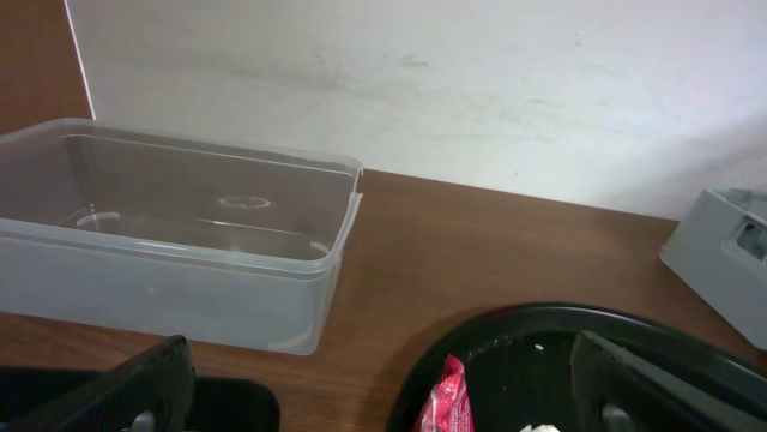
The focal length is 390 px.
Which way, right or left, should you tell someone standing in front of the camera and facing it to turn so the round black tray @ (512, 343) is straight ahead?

left

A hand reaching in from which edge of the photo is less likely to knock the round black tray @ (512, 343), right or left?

left

